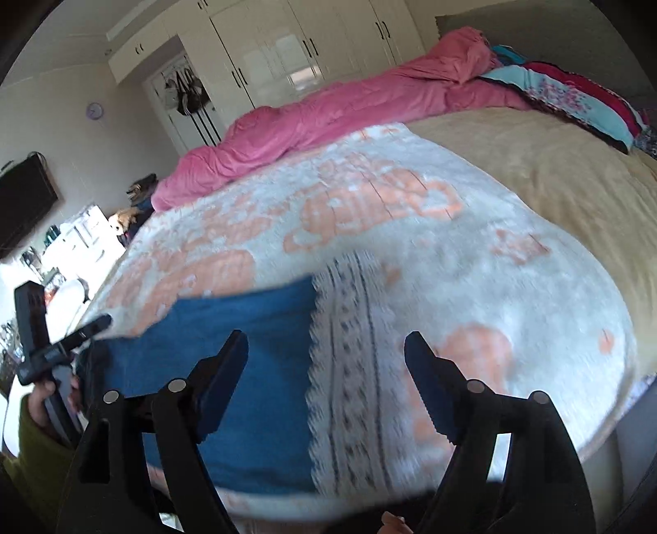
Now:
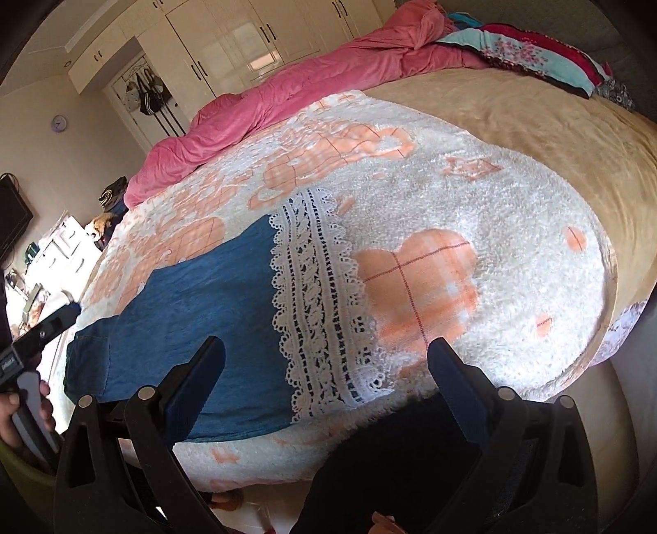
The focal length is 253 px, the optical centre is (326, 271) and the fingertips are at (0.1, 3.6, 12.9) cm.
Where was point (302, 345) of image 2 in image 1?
[334, 428]
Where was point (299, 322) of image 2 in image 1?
[334, 404]
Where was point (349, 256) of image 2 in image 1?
[396, 349]
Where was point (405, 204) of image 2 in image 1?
[452, 288]
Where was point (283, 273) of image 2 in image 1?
[324, 348]
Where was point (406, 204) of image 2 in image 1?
[453, 288]
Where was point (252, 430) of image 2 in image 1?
[272, 490]
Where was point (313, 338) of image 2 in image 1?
[348, 425]
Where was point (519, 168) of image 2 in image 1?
[567, 254]
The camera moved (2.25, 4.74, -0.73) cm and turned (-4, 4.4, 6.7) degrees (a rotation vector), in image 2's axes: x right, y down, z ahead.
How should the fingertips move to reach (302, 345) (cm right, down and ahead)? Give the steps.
In image 1: (334, 428)
Lens distortion: too large to triangulate
Depth ≈ 16.0 cm
Right of the camera ≈ -1.6 cm
Down from the camera ≈ 4.9 cm
Offset = (right, down, depth) − fingertips = (-1.6, 4.9, 16.0) − (0.1, 3.6, 12.9) = (-1.7, 1.3, 3.1) cm
Between the fingers? no
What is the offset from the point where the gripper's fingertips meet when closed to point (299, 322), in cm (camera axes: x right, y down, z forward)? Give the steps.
In image 1: (334, 404)
Lens distortion: too large to triangulate
Depth ≈ 16.9 cm
Right of the camera = (x − centre x) × depth / focal length = (299 − 326) × 16.9 / 253 = -1.8 cm
Down from the camera = (y − centre y) × depth / focal length = (322 − 271) × 16.9 / 253 = 3.4 cm
Offset = (right, down, depth) − fingertips = (-1.8, 3.4, 16.9) − (0.1, 3.6, 12.9) = (-1.9, -0.2, 4.0) cm
Between the fingers? no
